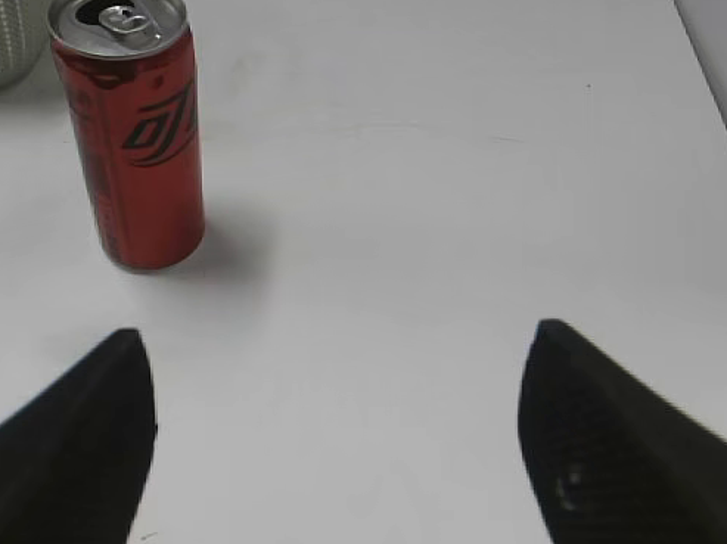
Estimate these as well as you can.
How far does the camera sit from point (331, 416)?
33.8 centimetres
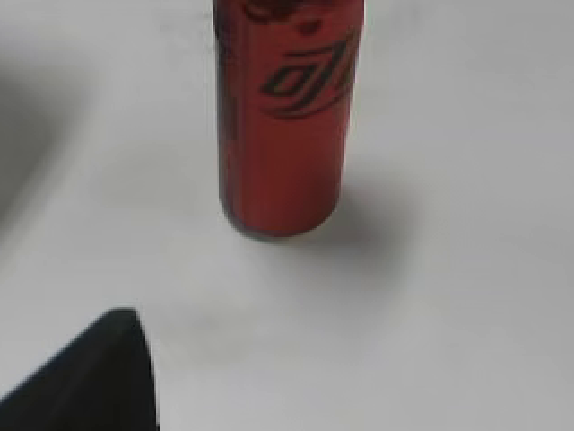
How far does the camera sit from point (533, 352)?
35.7 centimetres
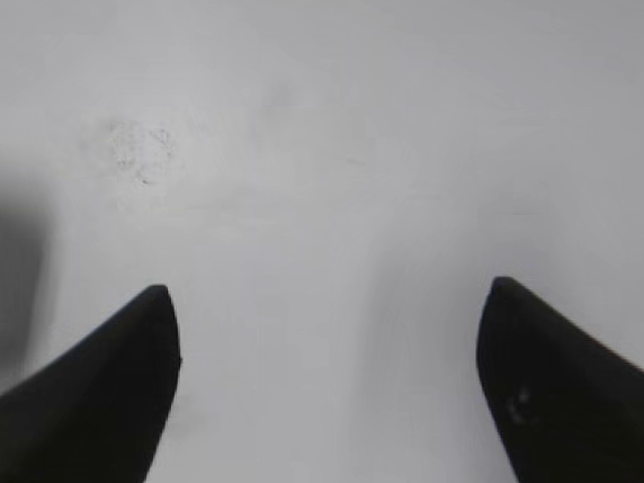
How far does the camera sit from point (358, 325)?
38.6 centimetres
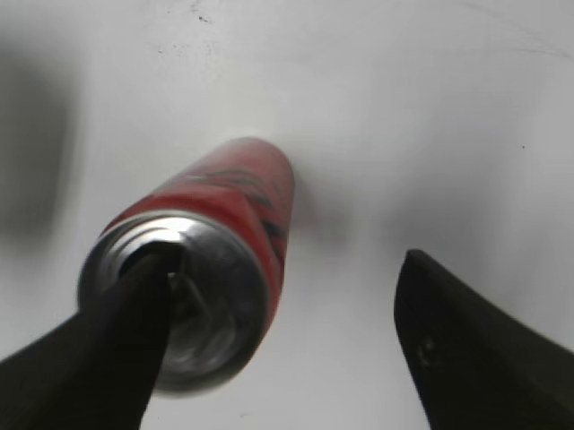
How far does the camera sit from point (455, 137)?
23.9 centimetres
